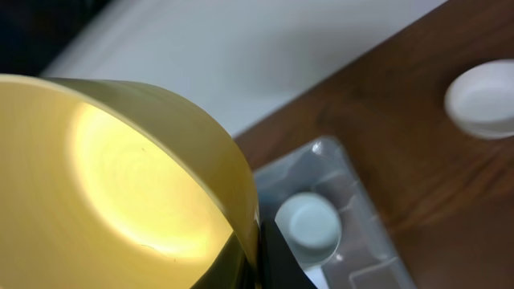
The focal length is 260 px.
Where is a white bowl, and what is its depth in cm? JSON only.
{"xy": [307, 221], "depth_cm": 49.8}
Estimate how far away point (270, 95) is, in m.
0.55
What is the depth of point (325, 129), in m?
0.55
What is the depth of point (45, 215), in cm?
12.3
